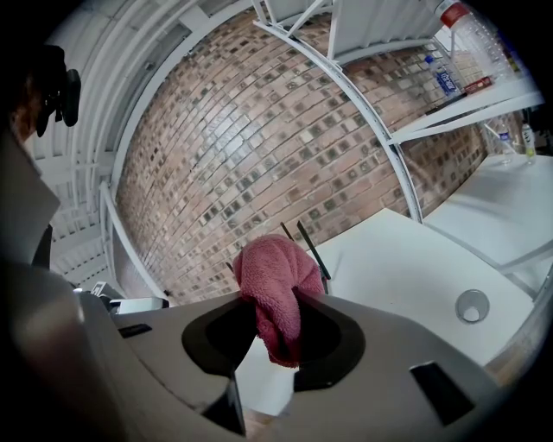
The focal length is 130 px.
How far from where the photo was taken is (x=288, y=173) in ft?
1.868

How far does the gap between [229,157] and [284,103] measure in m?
0.373

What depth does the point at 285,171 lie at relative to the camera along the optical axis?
1.865ft

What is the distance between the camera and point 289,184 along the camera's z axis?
0.582 m

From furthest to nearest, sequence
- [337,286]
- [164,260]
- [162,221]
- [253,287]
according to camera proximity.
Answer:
1. [164,260]
2. [162,221]
3. [337,286]
4. [253,287]

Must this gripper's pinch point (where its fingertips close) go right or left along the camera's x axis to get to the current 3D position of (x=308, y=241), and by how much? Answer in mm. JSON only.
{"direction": "right", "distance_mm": 98}

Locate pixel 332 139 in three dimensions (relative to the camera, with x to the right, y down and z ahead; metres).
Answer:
(0.241, -0.351, 0.483)

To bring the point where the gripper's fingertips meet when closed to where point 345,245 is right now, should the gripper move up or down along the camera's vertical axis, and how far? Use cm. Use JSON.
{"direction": "down", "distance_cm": 4.9}

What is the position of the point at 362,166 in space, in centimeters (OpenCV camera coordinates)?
(37.7, -23.9, 48.6)

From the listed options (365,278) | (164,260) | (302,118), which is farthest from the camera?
(164,260)

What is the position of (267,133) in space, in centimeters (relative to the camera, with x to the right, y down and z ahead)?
(-4.1, -40.2, 53.3)

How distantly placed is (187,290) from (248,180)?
1.275 metres

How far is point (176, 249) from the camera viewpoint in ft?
3.008

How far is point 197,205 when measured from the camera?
2.410 ft

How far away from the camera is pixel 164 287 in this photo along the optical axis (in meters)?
1.237

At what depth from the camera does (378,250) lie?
0.348 meters

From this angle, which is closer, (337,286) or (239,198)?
(337,286)

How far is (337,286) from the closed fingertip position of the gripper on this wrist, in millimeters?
335

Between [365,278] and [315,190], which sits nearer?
[365,278]

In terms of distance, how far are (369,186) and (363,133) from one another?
23.6 centimetres

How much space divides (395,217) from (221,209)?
832 mm

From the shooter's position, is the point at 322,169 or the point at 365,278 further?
the point at 322,169

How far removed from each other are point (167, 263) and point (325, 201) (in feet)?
4.829

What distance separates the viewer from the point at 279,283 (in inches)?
3.37

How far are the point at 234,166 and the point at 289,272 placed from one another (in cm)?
64.5

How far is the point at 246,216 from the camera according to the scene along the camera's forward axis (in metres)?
0.678

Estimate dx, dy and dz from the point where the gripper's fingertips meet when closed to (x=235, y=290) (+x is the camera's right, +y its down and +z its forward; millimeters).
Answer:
(-296, 466, 773)
